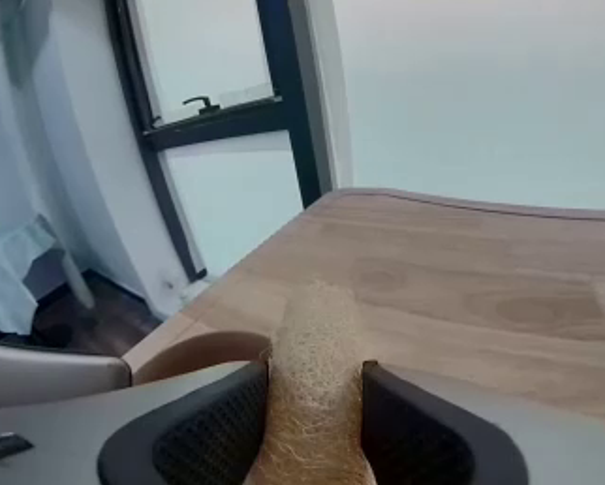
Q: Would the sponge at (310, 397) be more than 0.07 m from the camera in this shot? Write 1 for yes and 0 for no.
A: 1
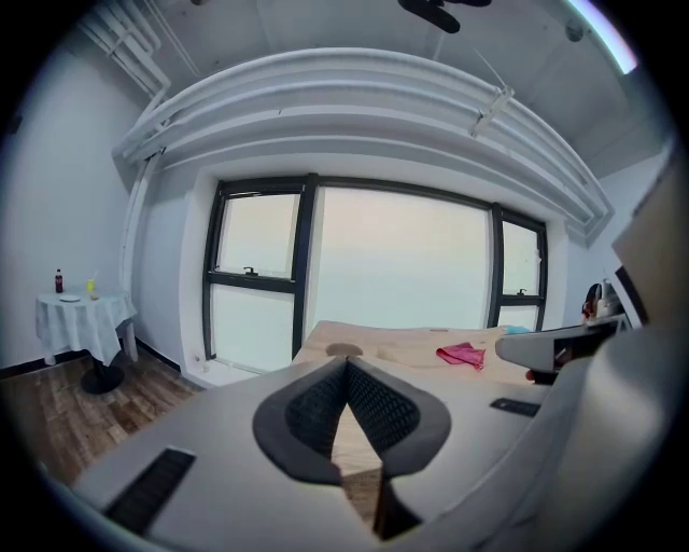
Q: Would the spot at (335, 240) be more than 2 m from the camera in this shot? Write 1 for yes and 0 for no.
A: 0
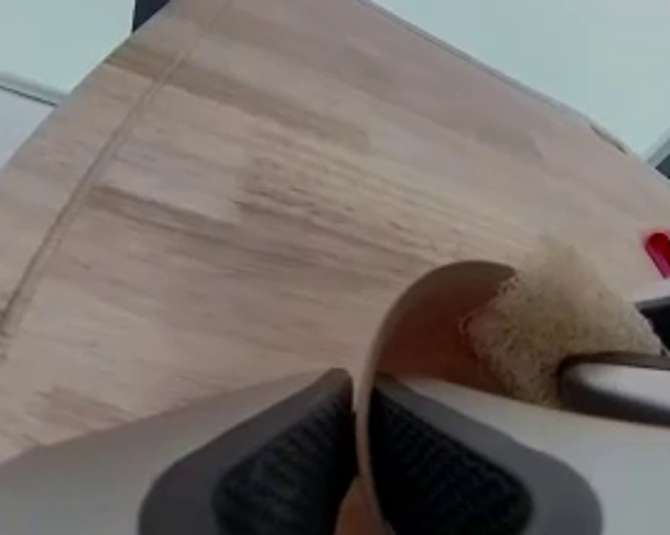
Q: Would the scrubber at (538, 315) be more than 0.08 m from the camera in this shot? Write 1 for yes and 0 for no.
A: 1
